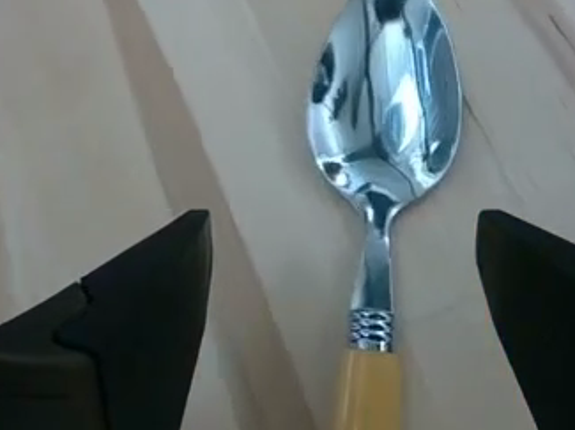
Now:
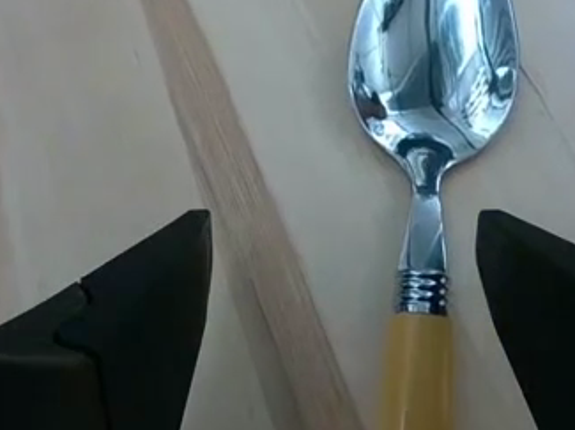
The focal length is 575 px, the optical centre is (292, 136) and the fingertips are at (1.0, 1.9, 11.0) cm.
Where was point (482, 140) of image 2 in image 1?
[426, 186]
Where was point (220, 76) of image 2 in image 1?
[193, 125]
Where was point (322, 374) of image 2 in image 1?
[287, 401]
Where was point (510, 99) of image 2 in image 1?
[453, 147]
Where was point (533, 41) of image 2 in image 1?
[479, 86]
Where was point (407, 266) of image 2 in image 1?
[359, 306]
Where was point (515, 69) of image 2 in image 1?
[459, 118]
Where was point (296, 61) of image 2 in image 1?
[263, 108]
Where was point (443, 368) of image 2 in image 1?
[391, 399]
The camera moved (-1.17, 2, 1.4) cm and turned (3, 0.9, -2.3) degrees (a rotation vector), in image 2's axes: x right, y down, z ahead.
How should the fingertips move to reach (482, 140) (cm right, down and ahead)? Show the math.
In image 1: (426, 186)
Lens distortion: small
Without the rotation = (426, 186) rotated by (-3, -0.9, 2.3) degrees = (415, 221)
Shift in y = 221 - 140 = 81 px
Pixels from centre = 221 - 136 = 85 px
Depth = (focal length * move down - pixels from centre * move ahead) / shift = (575 * 2 - 85 * 1.4) / 81 = (1150 - 119) / 81 = 1031 / 81 = 12.7 cm
Right of the camera = (x - centre x) * depth / focal length = (482 - 292) * 12.7 / 575 = 4.2 cm
Down from the camera = (y - centre y) * depth / focal length = (140 - 136) * 12.7 / 575 = 0.1 cm
From the fingertips = (right, down, depth) - fingertips = (4.2, 0.1, 12.7) - (1.0, 1.9, 11.0) = (3.2, -1.8, 1.7) cm
Would closing now pinch that exact spot? no
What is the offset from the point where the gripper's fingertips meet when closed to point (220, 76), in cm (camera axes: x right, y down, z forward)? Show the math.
In image 1: (193, 125)
Lens distortion: small
Without the rotation = (193, 125) rotated by (-3, -0.9, 2.3) degrees = (184, 151)
Shift in y = 151 - 76 = 75 px
Pixels from centre = 151 - 136 = 15 px
Depth = (focal length * move down - pixels from centre * move ahead) / shift = (575 * 2 - 15 * 1.4) / 75 = (1150 - 21) / 75 = 1129 / 75 = 15.1 cm
Right of the camera = (x - centre x) * depth / focal length = (220 - 292) * 15.1 / 575 = -1.9 cm
Down from the camera = (y - centre y) * depth / focal length = (76 - 136) * 15.1 / 575 = -1.6 cm
From the fingertips = (right, down, depth) - fingertips = (-1.9, -1.6, 15.1) - (1.0, 1.9, 11.0) = (-2.9, -3.5, 4.1) cm
Would closing now pinch that exact spot? no
